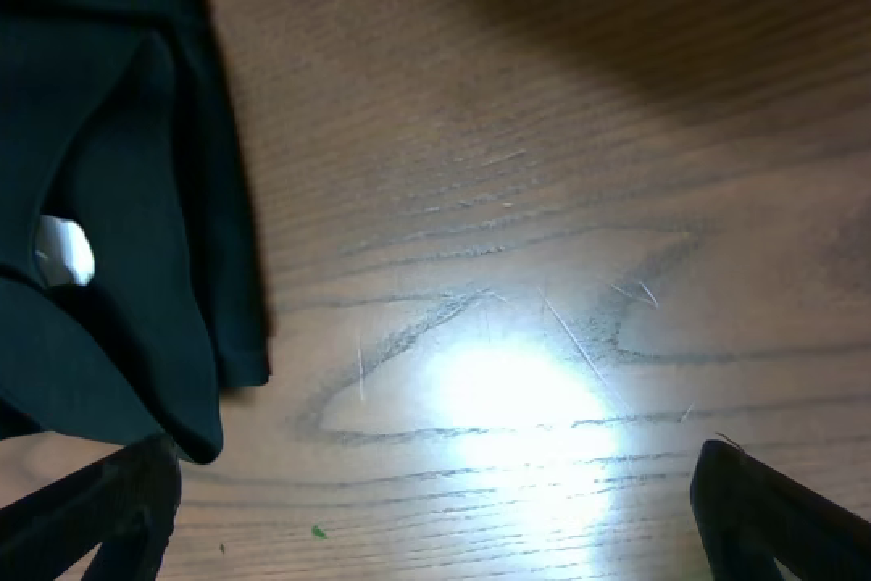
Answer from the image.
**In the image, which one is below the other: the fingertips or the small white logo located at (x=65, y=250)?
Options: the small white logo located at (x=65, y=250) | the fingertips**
the fingertips

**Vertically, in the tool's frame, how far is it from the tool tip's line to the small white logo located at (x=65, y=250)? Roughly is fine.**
up 2 millimeters

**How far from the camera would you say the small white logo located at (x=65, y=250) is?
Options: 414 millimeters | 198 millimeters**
198 millimeters

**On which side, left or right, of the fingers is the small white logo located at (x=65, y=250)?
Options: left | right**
left

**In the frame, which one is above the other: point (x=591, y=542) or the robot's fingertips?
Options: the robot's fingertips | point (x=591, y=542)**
the robot's fingertips

